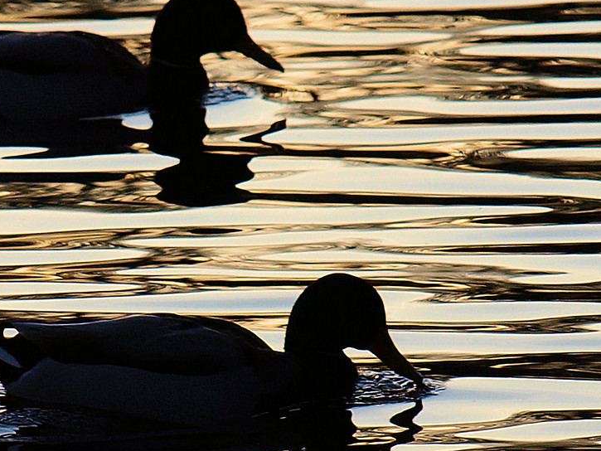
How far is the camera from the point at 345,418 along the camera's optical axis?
1803 cm

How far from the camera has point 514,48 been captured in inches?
1187

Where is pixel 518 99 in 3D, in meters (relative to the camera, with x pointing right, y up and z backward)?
(1.20, 0.69, -27.83)

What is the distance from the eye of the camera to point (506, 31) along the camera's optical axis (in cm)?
3105

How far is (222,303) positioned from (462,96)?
789 centimetres

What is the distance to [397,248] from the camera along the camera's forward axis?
71.5ft

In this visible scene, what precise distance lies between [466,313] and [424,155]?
5576 millimetres

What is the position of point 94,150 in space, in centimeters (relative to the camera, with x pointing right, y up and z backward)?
(-113, 41, -2770)

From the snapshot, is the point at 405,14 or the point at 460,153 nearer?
the point at 460,153

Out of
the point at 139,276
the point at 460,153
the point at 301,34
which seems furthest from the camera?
the point at 301,34

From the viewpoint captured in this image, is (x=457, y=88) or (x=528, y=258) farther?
(x=457, y=88)

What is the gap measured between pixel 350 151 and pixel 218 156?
1.05 m

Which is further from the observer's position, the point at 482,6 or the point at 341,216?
the point at 482,6

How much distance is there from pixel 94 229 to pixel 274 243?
3.28ft

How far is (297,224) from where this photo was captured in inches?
900

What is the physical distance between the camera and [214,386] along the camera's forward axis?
17.5 meters

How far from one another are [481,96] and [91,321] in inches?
387

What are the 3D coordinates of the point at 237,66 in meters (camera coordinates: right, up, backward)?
(-0.42, 1.07, -34.00)

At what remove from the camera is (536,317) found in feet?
64.6

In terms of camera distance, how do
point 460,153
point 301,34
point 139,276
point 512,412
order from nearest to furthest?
1. point 512,412
2. point 139,276
3. point 460,153
4. point 301,34

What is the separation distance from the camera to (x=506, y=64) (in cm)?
2947

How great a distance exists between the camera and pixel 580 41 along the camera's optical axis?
99.9ft

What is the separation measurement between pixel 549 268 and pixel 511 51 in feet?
29.6
